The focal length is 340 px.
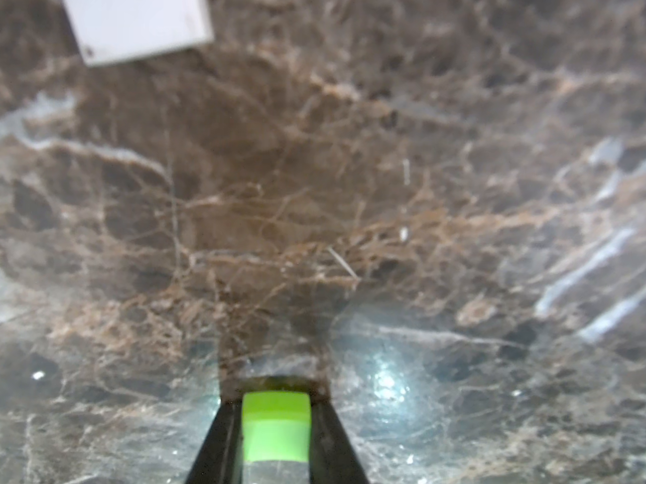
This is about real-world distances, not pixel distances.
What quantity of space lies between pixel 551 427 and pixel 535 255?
2.42 inches

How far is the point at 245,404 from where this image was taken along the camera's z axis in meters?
0.088

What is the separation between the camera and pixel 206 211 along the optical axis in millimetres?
64

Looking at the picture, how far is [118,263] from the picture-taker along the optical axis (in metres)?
0.066

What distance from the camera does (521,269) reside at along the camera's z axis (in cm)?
8.0

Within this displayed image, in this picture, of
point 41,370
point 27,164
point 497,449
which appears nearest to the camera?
point 27,164

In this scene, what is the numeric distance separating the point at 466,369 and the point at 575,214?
4.3cm

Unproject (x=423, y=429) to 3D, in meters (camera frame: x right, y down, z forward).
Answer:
(0.028, 0.051, 0.106)

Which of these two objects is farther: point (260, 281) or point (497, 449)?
point (497, 449)

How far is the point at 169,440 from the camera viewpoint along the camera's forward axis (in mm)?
97

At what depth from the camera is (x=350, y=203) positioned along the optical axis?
6.7 cm

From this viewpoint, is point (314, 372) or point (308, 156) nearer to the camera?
point (308, 156)

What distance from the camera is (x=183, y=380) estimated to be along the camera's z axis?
0.281 ft

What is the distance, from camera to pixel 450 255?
0.076m

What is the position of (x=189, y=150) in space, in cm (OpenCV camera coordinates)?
(-2.4, -1.6, 5.8)

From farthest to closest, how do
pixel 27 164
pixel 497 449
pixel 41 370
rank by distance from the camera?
1. pixel 497 449
2. pixel 41 370
3. pixel 27 164

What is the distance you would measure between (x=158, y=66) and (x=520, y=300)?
8.8cm

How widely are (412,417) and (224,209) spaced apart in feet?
0.258

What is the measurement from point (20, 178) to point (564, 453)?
16.1 cm

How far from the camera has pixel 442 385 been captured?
3.82 inches

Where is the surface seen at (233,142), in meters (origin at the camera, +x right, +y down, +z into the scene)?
(-0.016, -0.017, 0.058)

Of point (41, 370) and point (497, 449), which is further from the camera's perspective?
point (497, 449)
